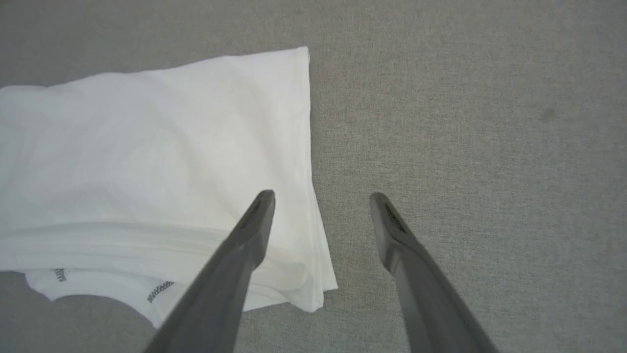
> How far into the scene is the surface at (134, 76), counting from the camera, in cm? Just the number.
21.8
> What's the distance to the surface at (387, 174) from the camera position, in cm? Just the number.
17.4
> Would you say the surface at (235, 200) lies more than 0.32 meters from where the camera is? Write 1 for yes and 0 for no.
0
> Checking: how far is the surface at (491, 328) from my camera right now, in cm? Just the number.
14.7
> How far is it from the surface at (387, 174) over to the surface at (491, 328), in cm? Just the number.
11.7
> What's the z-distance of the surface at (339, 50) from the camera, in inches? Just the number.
8.0
